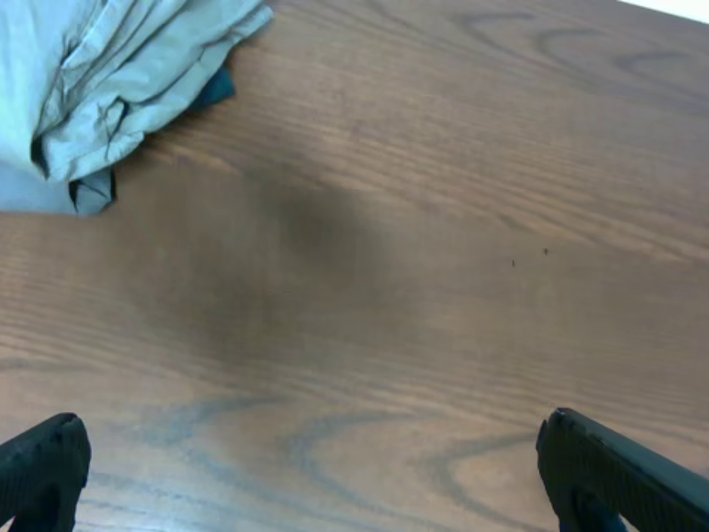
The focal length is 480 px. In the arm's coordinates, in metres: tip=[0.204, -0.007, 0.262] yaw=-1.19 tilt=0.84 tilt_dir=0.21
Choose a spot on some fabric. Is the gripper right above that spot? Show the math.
Fabric: pixel (67, 80)
Where the gripper would land: (242, 446)
Error right in the image ≈ -0.133 m
Error up in the image ≈ 0.218 m
Image right, in the arm's axes = (cos(yaw), sin(yaw)) = (cos(-1.19), sin(-1.19)) = (0.372, -0.928)
Image up, in the arm's axes = (-sin(yaw), cos(yaw)) = (0.928, 0.372)
Move = error right * image right + error up * image up = -0.133 * (0.372, -0.928) + 0.218 * (0.928, 0.372) = (0.153, 0.205) m
Goal = tip + move = (0.204, -0.007) + (0.153, 0.205) = (0.357, 0.198) m
Length of the move = sqrt(0.153^2 + 0.205^2) = 0.256 m
Lined up (within 0.02 m)? 0.256 >= 0.02, so no
